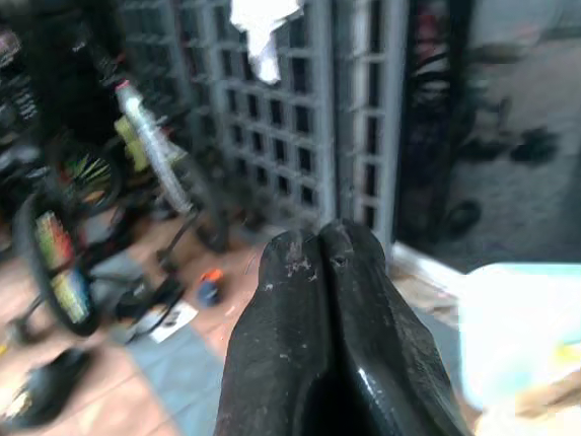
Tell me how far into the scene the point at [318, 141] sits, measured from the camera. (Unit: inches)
The distance from the camera to the point at [318, 141] is 47.7 in.

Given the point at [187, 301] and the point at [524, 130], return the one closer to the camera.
Weighing the point at [187, 301] against the point at [524, 130] for camera distance, the nearer is the point at [524, 130].

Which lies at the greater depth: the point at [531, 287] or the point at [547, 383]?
Measured from the camera, the farther of the point at [531, 287] and the point at [547, 383] is the point at [531, 287].

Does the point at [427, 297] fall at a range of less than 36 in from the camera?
No

